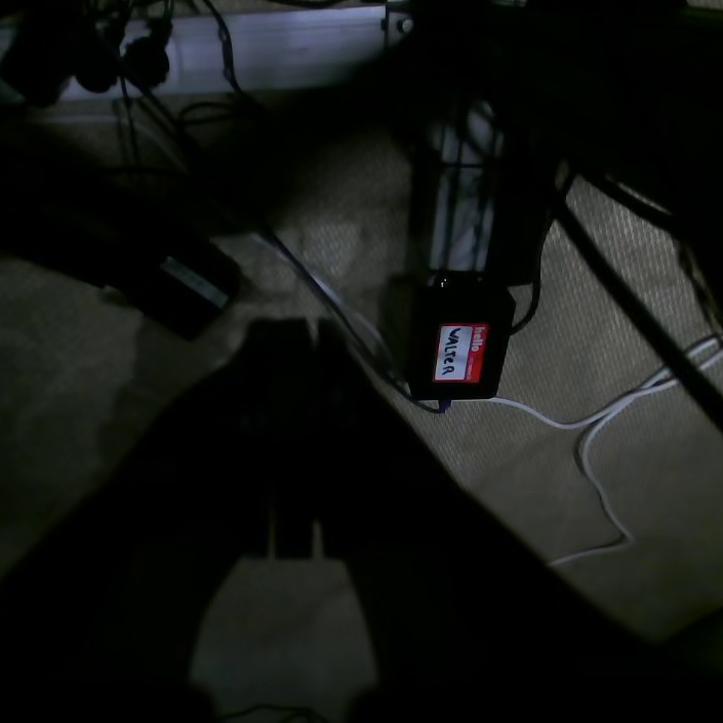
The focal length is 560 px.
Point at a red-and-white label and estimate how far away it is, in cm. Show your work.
Pixel: (459, 362)
Edge pixels: (456, 382), (464, 323)
Apparent size = sqrt((464 - 456)^2 + (382 - 323)^2) = 60 px
Real size: about 6.7 cm
Depth = focal length * real size / apparent size = 560 * 6.7 / 60 = 62.5 cm
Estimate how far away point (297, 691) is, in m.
1.116
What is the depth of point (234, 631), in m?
1.014
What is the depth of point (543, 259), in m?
0.625
